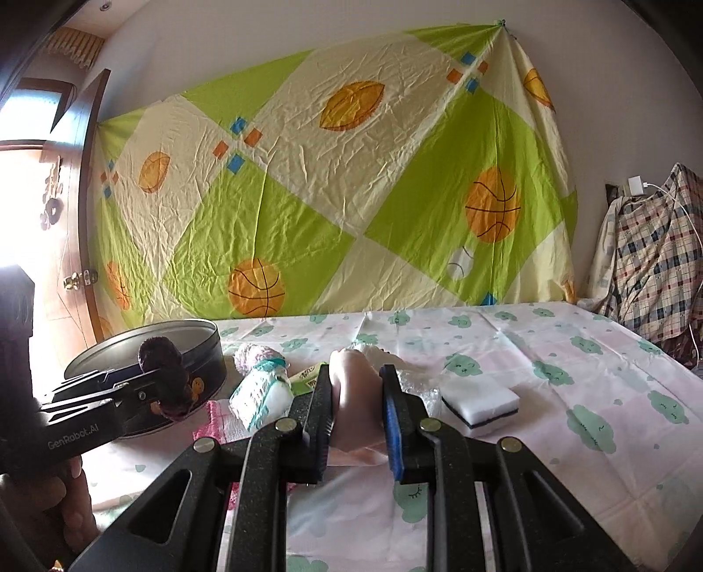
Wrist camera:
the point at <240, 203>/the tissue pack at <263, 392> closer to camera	The tissue pack at <263, 392>.
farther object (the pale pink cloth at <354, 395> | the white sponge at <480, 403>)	The white sponge.
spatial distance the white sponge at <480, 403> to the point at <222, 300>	0.60 metres.
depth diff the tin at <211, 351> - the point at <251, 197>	-0.22 metres.
